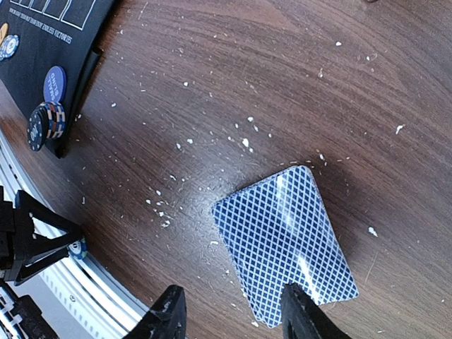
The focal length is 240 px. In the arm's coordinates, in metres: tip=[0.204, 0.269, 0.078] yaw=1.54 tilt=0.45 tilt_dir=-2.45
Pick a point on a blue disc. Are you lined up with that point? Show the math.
Blue disc: at (55, 82)
Going straight down, the gripper lands at: (252, 260)
Gap right in the image ≈ -0.216 m
Gap up in the image ≈ 0.143 m
Image right, in the arm's axes = (cos(yaw), sin(yaw)) = (cos(1.54), sin(1.54)) = (0.031, 1.000)
Image up, in the arm's axes = (-sin(yaw), cos(yaw)) = (-1.000, 0.031)
Move = gap right × image right + gap up × image up = -0.216 × (0.031, 1.000) + 0.143 × (-1.000, 0.031) = (-0.150, -0.212) m
Goal = tip + move = (0.204, 0.269) + (-0.150, -0.212) = (0.054, 0.057) m
Distance to move = √((-0.150)² + (-0.212)²) = 0.260 m
Lined up (within 0.02 m)? 0.260 ≥ 0.02, so no
